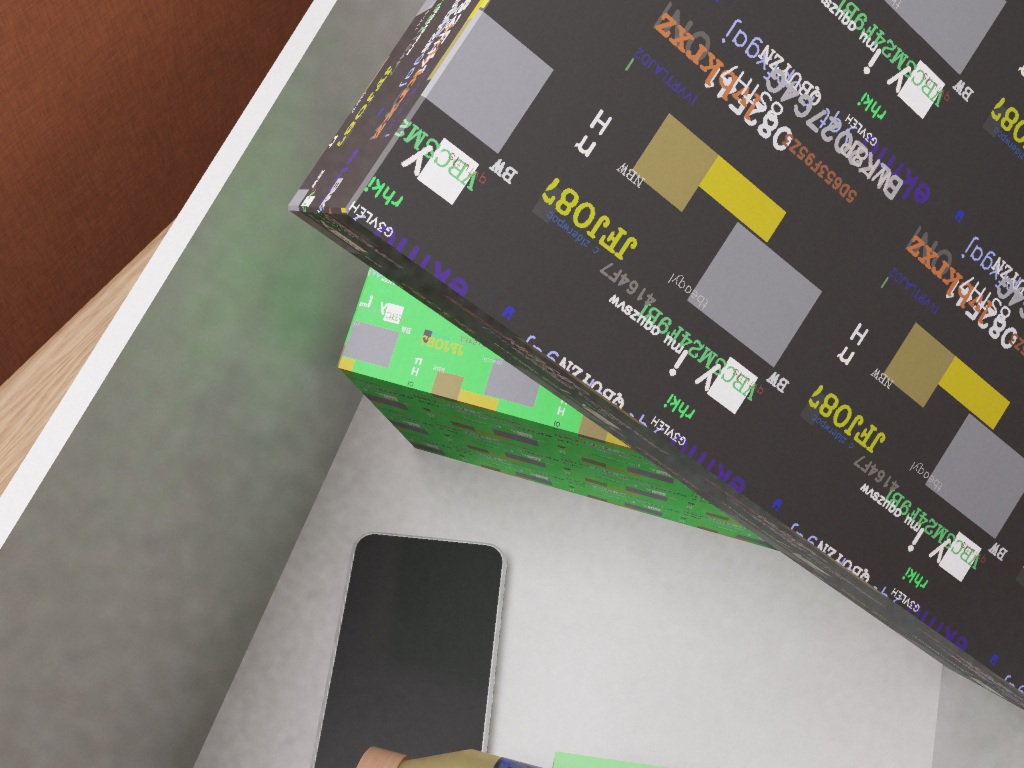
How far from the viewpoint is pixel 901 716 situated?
491 millimetres

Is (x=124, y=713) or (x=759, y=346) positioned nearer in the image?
(x=759, y=346)

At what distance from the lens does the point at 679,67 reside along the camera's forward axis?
0.719ft

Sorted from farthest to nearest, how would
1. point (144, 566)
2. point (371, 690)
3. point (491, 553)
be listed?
point (491, 553), point (371, 690), point (144, 566)

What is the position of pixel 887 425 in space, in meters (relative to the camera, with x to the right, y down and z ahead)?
(0.079, 0.009, 0.247)

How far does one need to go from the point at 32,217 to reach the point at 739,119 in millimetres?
529

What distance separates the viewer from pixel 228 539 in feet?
1.446

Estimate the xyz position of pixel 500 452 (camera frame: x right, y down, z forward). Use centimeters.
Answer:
(-0.5, 2.8, 48.6)

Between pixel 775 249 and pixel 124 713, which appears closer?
pixel 775 249

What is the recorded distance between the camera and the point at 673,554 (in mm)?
529

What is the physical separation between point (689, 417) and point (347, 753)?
0.293 m

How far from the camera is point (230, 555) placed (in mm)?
447

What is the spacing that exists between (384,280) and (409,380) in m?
0.037

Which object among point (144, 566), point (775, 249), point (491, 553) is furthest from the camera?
point (491, 553)

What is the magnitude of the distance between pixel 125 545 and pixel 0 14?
338 millimetres

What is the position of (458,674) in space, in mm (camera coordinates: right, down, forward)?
(-22, 121, 487)

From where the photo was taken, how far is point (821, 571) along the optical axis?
0.977 feet

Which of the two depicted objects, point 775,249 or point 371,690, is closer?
point 775,249

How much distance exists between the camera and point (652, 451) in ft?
0.891

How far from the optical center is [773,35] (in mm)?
225

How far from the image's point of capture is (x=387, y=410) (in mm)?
464

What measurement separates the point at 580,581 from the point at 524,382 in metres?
0.156

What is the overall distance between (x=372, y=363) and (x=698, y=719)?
0.211 metres
